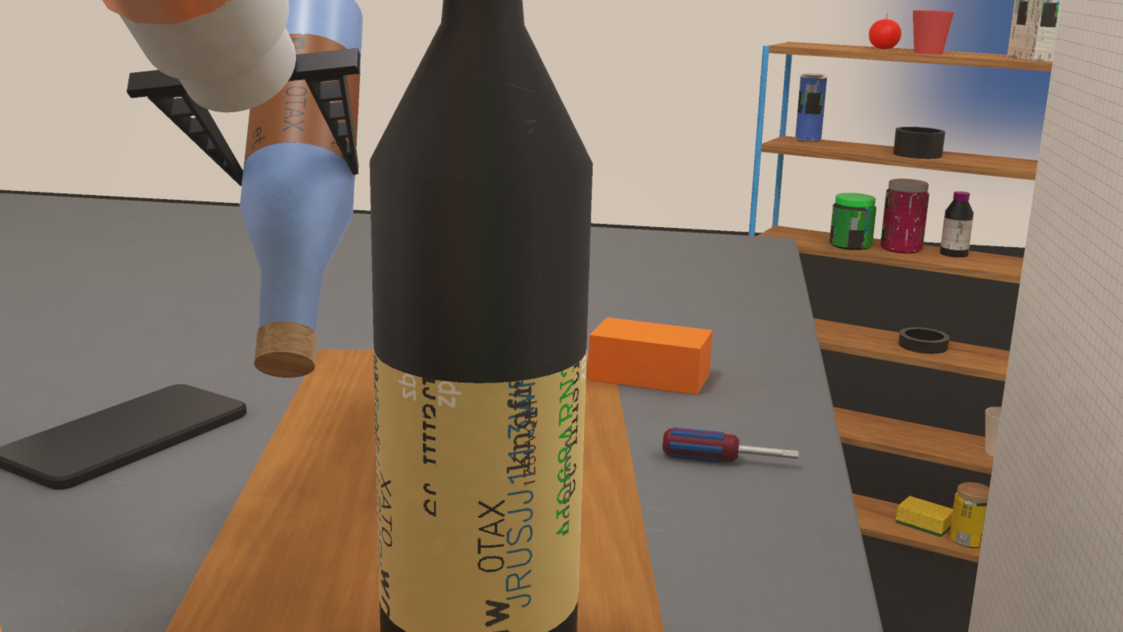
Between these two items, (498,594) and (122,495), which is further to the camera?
(122,495)

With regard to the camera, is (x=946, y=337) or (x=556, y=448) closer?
(x=556, y=448)

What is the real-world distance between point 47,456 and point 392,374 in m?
0.367

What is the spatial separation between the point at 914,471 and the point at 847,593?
7.367ft

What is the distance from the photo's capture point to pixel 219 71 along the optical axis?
0.512m

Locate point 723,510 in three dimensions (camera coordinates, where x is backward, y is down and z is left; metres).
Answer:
(-0.690, 0.115, -0.096)

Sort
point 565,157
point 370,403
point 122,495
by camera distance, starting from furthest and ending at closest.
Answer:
point 370,403
point 122,495
point 565,157

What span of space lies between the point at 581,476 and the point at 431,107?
0.550 feet

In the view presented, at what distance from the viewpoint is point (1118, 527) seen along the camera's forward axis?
0.990 m

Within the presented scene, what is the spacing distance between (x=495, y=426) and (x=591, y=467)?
0.986ft

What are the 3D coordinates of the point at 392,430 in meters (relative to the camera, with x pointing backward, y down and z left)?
(-0.464, 0.046, 0.067)

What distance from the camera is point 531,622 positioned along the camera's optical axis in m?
0.481

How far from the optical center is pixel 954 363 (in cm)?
225.5

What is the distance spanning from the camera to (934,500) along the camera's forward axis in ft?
8.477

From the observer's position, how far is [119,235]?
4.256 ft

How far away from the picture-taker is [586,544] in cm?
64.4

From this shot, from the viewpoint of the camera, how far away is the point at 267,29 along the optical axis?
51.2 cm

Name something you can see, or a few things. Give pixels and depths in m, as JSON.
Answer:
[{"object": "screwdriver", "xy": [712, 446], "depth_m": 0.747}, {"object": "bottle", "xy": [297, 192], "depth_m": 0.604}]
